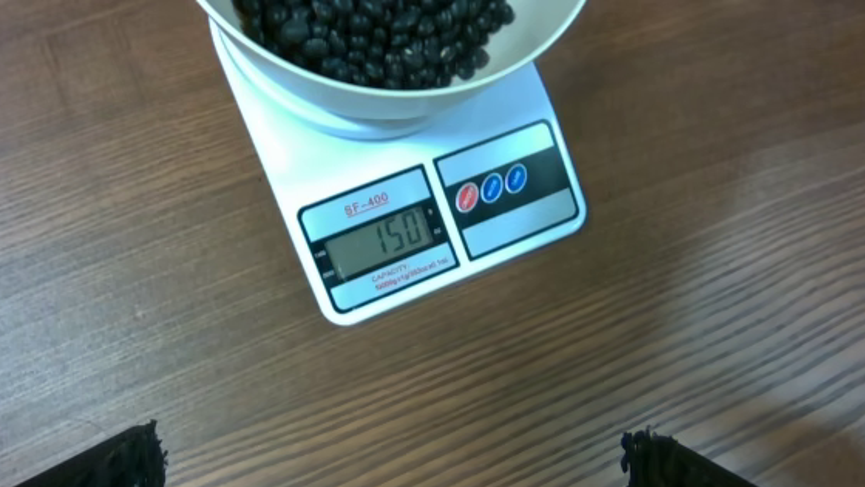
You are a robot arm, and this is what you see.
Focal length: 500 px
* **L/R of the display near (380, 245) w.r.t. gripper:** left
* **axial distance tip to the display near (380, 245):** 162 millimeters
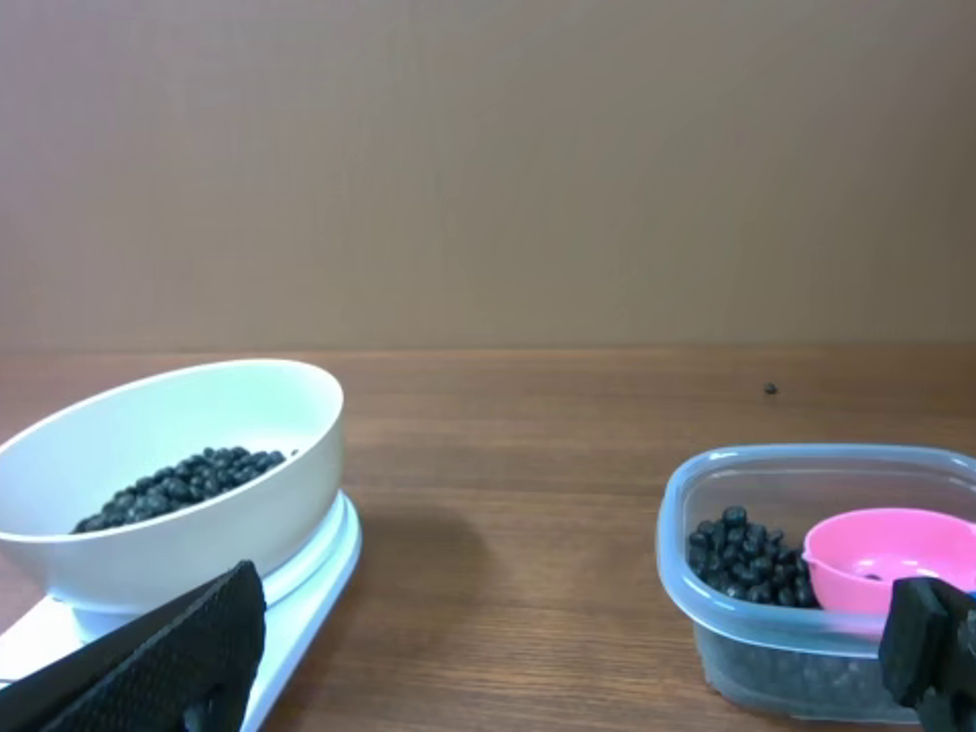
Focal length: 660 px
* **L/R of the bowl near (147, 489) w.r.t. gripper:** left
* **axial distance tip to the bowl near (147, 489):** 228 millimeters
